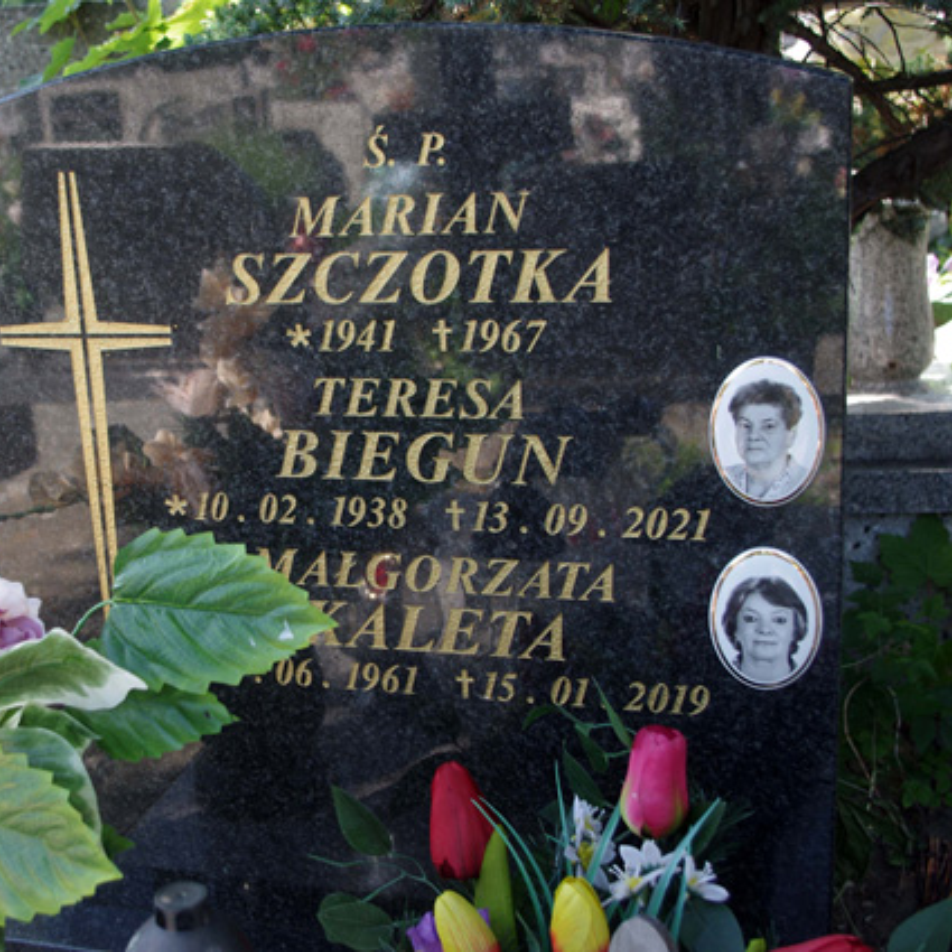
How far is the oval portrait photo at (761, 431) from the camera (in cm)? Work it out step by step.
Opposite edges: (766, 356), (766, 506)
Physical size ≈ 11.8 cm
Apparent size = 506 - 356 = 150 px
Focal length ≈ 1670 px
Depth = focal length × physical size / apparent size = 1670 × 11.8 / 150 = 131.4 cm
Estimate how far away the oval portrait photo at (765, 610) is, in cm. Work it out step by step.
Opposite edges: (765, 547), (765, 690)
Physical size ≈ 11.7 cm
Apparent size = 690 - 547 = 143 px
Depth = focal length × physical size / apparent size = 1670 × 11.7 / 143 = 136.6 cm
